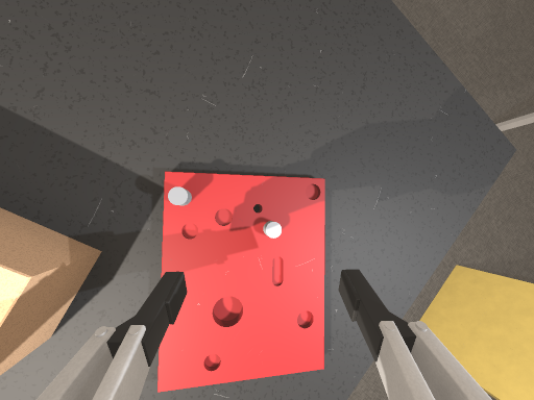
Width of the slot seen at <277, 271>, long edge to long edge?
approx. 11 mm
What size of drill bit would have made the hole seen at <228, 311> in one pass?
approx. 28 mm
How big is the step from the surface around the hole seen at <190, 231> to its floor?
approx. 3 mm
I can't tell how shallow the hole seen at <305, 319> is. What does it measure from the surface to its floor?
approx. 6 mm
